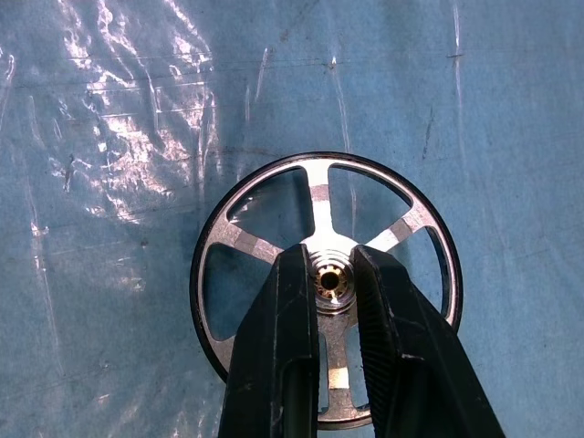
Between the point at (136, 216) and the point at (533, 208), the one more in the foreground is the point at (136, 216).
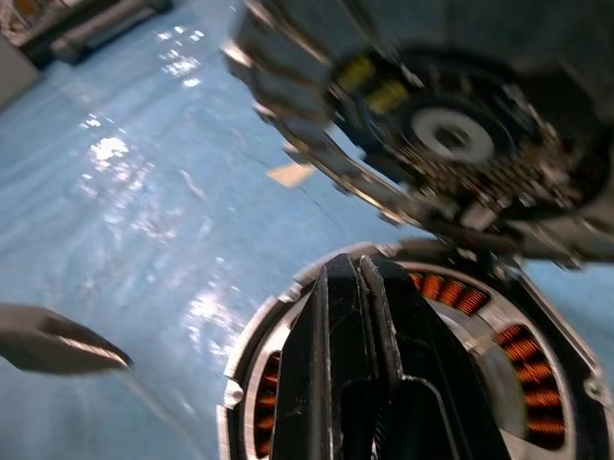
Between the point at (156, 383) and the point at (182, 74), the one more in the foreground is the point at (156, 383).
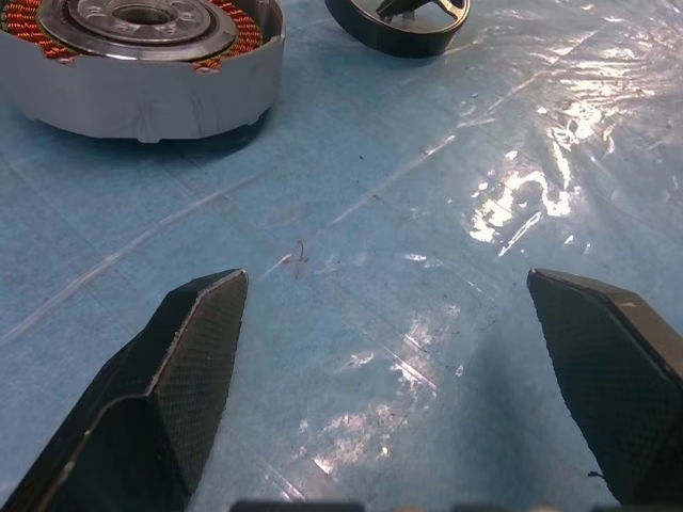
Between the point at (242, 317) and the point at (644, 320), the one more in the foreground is the point at (644, 320).
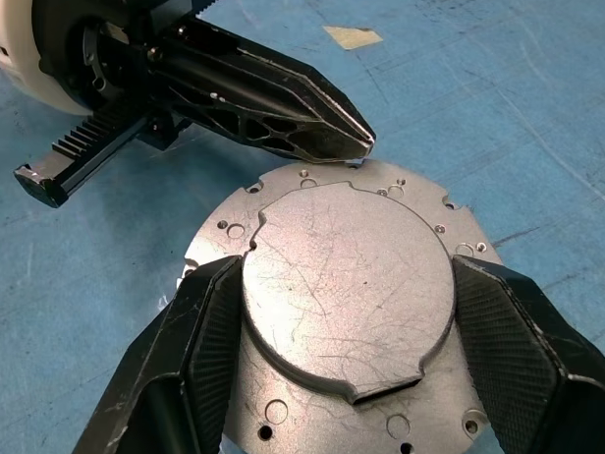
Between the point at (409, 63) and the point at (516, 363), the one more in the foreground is the point at (516, 363).
